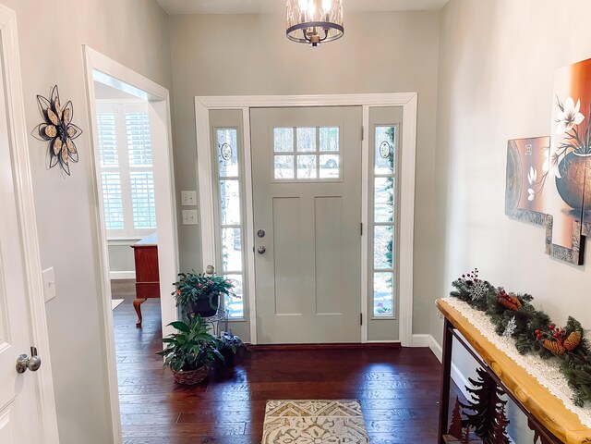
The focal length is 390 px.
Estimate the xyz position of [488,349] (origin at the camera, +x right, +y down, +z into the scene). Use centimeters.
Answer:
(73, 48, 146)

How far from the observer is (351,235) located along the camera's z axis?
321 cm

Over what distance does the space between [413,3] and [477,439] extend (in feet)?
9.38

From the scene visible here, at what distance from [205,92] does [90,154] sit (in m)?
1.46

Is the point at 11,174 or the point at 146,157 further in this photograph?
the point at 146,157

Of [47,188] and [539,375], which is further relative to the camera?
[47,188]

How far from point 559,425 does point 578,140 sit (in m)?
1.02

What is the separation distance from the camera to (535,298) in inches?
70.7

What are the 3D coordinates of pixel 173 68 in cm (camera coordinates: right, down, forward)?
(-97, -121, 306)

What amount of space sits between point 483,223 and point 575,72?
3.37ft

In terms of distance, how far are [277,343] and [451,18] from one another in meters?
2.88

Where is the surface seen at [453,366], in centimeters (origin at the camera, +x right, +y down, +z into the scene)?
(115, 105, 280)

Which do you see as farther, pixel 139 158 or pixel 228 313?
pixel 139 158

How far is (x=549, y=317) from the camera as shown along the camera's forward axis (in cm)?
168

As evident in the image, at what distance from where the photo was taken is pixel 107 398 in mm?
1979

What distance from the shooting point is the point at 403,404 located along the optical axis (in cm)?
254

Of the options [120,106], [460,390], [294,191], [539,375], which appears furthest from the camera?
[120,106]

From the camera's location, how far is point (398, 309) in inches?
130

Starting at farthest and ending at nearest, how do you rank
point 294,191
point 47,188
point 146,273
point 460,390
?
point 146,273
point 294,191
point 460,390
point 47,188

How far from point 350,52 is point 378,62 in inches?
9.1

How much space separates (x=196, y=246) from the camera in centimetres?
324

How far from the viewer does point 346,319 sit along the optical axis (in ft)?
10.9

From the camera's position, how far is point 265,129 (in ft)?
10.2
